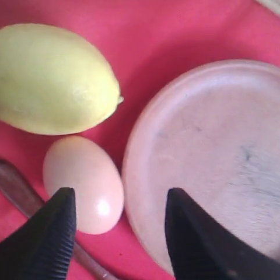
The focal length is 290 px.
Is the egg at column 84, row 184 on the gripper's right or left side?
left
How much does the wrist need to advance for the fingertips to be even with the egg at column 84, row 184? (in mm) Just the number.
27
